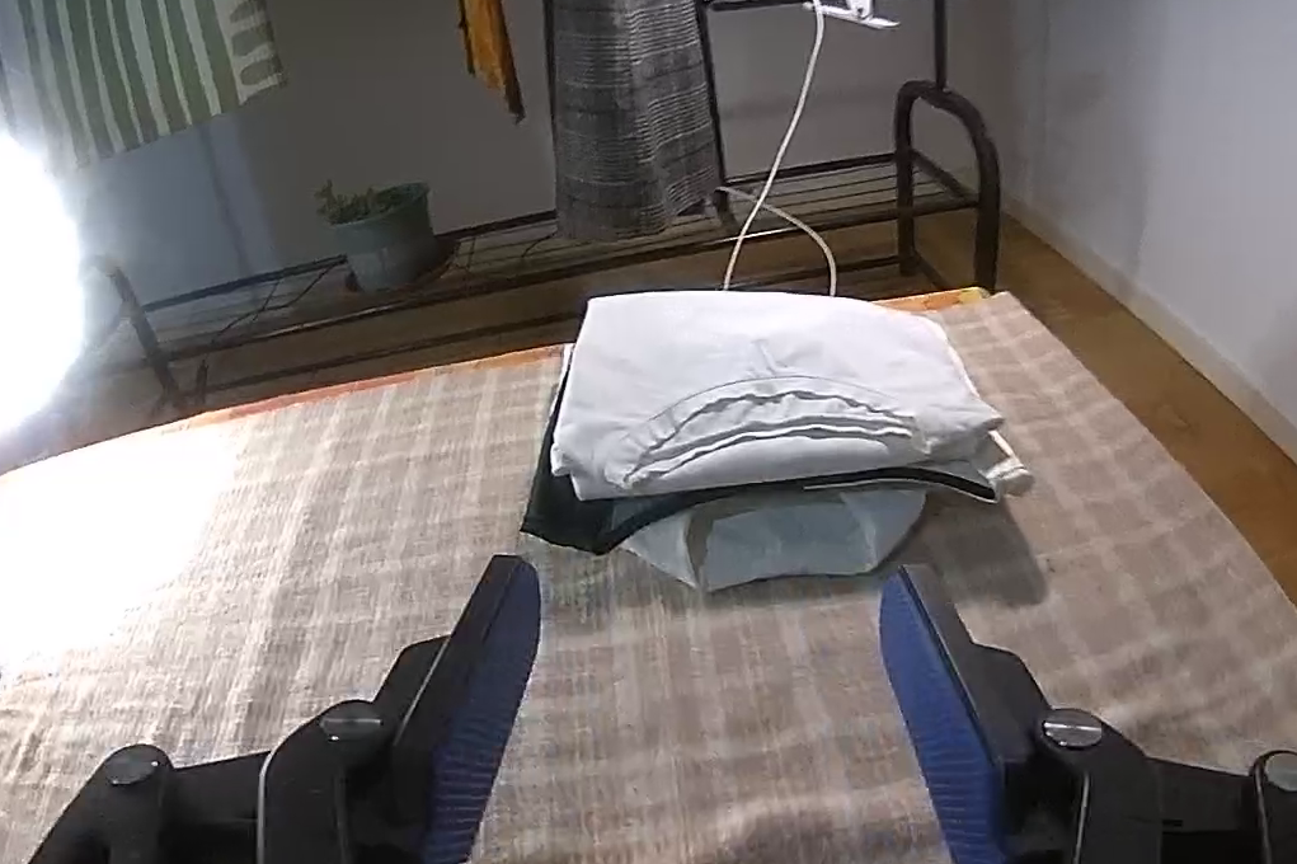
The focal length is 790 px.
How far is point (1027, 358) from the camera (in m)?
0.554
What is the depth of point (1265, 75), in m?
0.816
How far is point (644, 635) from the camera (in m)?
0.377
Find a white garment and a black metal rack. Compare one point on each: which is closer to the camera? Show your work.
White garment: pixel (698, 388), depth ≈ 45.9 cm
Black metal rack: pixel (316, 308), depth ≈ 103.7 cm
Depths: 45.9 < 103.7
Closer to the camera: white garment
